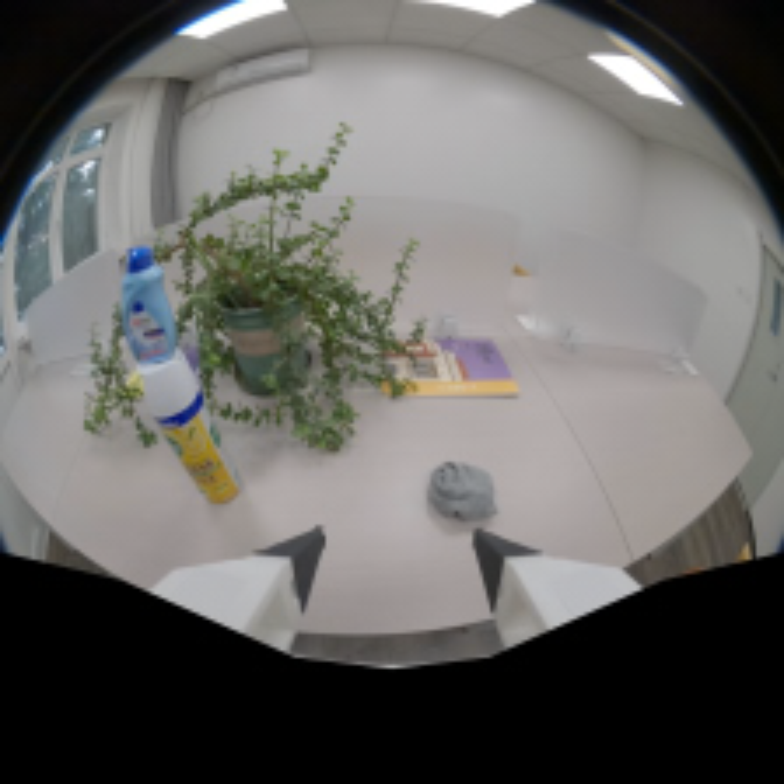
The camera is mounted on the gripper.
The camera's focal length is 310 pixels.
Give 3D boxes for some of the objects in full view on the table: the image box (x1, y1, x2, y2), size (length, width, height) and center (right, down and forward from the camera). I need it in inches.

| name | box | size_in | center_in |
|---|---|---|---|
| gray cloth | [427, 462, 497, 522] | [3.0, 2.8, 1.8] | [3.2, 5.0, 14.0] |

